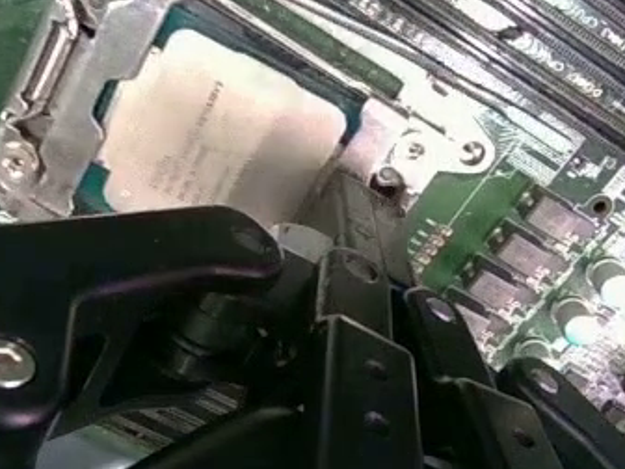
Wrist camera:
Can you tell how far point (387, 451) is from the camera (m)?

Approximately 0.081 m.

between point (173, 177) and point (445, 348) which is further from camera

Point (173, 177).

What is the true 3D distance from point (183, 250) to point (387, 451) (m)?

Approximately 0.042 m.

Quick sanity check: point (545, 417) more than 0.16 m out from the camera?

Nope.

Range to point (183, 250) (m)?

Approximately 0.104 m.

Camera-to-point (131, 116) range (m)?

Approximately 0.149 m.

